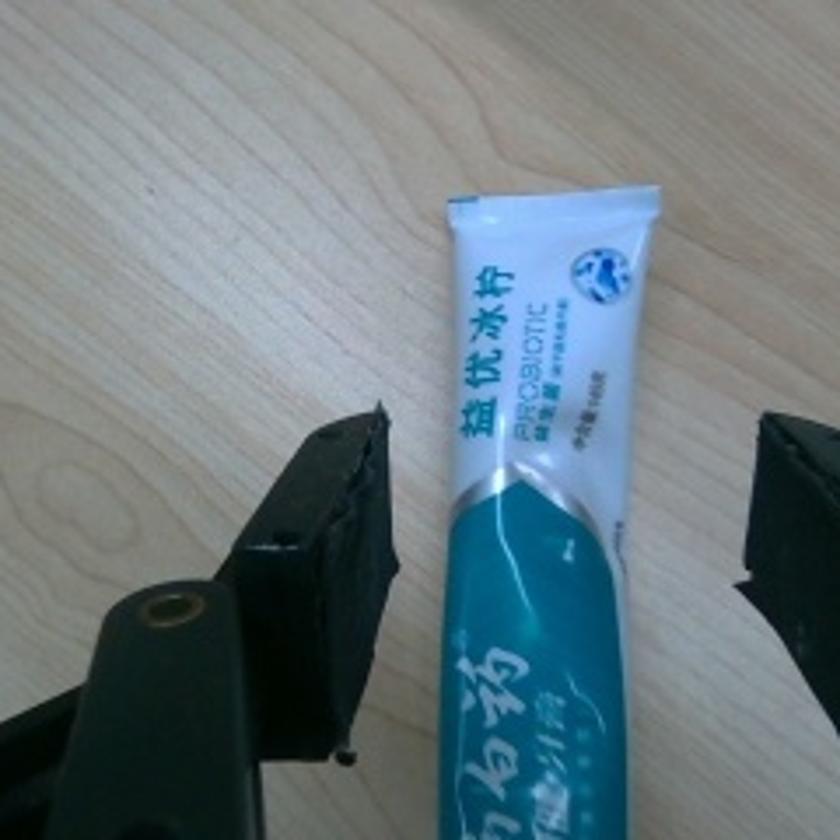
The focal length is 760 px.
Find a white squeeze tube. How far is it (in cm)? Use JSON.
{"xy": [551, 250], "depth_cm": 15.5}
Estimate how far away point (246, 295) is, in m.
0.17
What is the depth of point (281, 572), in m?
0.07
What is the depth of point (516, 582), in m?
0.14
